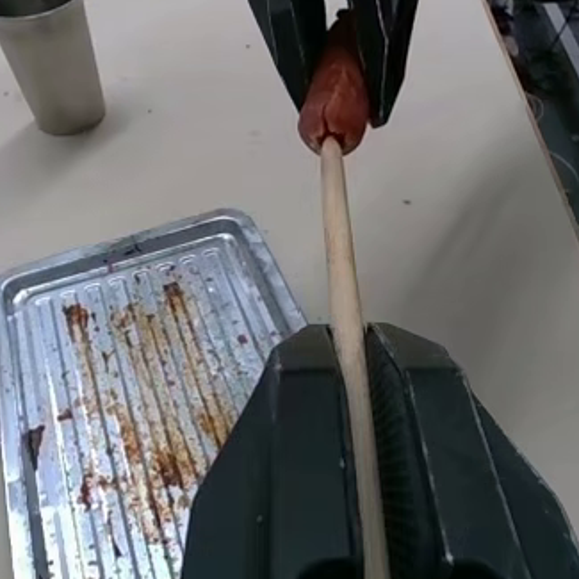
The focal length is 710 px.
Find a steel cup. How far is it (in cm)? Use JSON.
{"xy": [47, 50], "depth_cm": 40.4}
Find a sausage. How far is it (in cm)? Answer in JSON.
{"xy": [334, 98], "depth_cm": 15.2}
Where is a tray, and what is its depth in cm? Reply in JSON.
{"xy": [114, 442], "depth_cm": 28.8}
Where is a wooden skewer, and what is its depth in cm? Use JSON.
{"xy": [341, 284], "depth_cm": 10.2}
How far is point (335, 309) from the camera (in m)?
0.10
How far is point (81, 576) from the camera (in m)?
0.25
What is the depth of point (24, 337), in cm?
33.0
